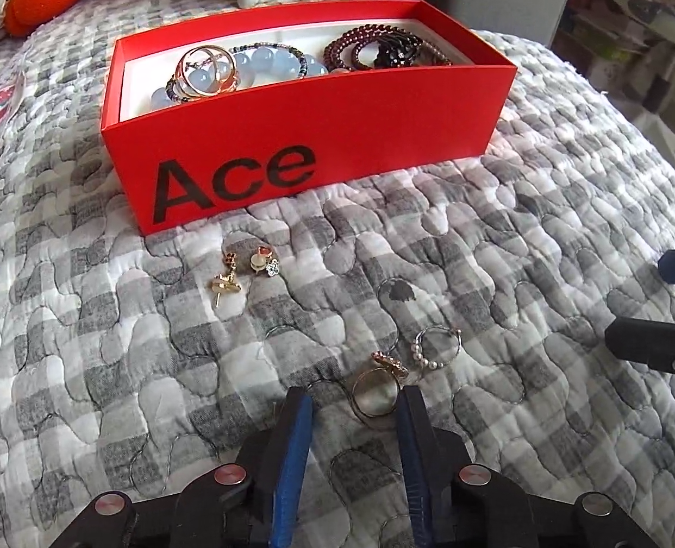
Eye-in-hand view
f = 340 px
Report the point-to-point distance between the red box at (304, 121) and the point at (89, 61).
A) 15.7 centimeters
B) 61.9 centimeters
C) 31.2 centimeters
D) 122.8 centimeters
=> C) 31.2 centimeters
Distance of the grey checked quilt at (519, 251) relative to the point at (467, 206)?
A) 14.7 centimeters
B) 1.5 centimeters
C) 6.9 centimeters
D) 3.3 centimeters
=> D) 3.3 centimeters
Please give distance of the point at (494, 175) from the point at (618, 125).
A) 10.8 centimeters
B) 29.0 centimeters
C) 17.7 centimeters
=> C) 17.7 centimeters
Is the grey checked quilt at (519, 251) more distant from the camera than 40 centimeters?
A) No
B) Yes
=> A) No
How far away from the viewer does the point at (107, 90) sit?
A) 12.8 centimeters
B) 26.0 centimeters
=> A) 12.8 centimeters
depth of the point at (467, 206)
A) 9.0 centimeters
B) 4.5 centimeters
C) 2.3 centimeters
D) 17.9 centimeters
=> D) 17.9 centimeters
